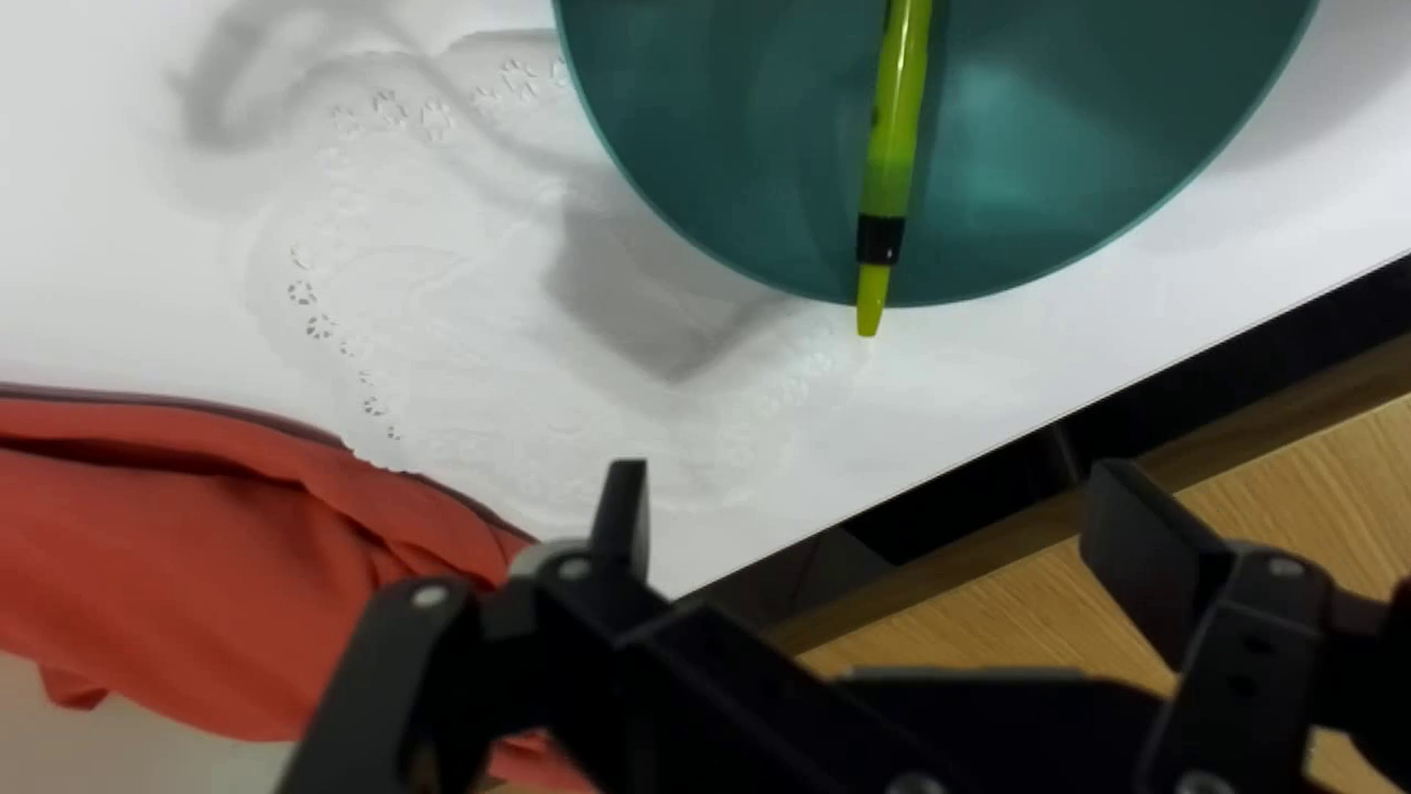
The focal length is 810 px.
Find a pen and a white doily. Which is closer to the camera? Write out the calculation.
Pen: pixel (889, 119), depth ~ 22.5 cm
White doily: pixel (531, 343), depth ~ 33.6 cm
Compare the depths: 22.5 < 33.6
Closer to the camera: pen
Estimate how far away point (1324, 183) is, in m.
0.284
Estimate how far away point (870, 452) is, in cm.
38.5
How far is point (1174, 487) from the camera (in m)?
0.398
